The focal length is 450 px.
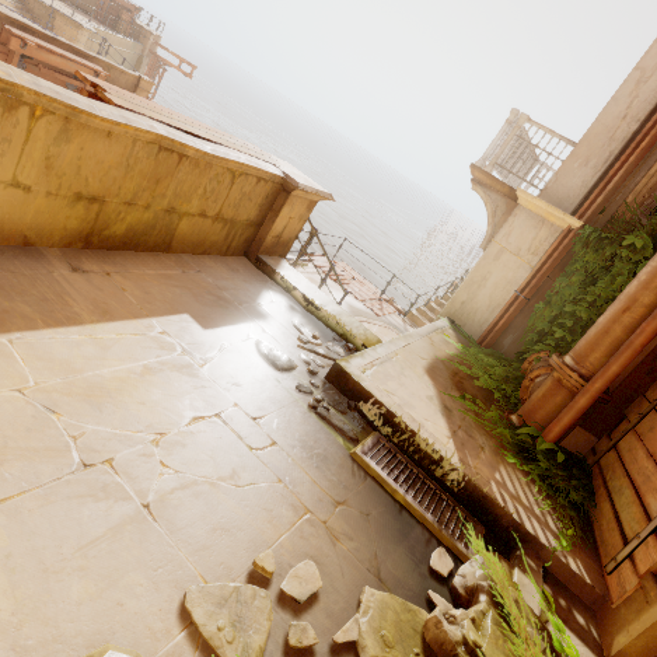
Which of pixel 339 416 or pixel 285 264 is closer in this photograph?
pixel 339 416

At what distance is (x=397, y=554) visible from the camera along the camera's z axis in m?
2.79

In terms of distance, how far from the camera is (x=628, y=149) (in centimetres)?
615

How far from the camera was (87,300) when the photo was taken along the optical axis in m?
3.22

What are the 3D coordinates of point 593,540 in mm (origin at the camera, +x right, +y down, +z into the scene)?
(2300, 1824, 3863)

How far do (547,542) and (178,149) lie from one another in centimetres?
429

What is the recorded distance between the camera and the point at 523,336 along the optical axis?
22.8ft

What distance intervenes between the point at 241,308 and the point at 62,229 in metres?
1.58

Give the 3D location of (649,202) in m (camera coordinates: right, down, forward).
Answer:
(4.81, -1.90, 6.39)

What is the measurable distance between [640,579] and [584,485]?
135 centimetres

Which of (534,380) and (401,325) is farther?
(401,325)

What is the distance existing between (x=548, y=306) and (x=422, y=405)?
363cm

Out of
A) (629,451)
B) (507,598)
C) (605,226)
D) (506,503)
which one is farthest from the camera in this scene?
(605,226)

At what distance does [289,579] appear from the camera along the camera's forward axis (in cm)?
223

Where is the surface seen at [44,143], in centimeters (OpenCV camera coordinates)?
(-185, -121, 297)

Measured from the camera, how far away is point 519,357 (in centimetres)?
683

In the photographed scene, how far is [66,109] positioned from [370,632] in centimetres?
349

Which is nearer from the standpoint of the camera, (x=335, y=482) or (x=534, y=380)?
(x=335, y=482)

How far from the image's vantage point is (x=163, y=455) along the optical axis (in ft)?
8.12

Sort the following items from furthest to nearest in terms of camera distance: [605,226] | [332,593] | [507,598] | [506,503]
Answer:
[605,226], [506,503], [507,598], [332,593]

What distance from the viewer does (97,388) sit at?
2614mm

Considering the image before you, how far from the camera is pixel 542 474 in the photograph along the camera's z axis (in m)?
4.40

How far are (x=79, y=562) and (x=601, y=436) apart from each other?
5.25m
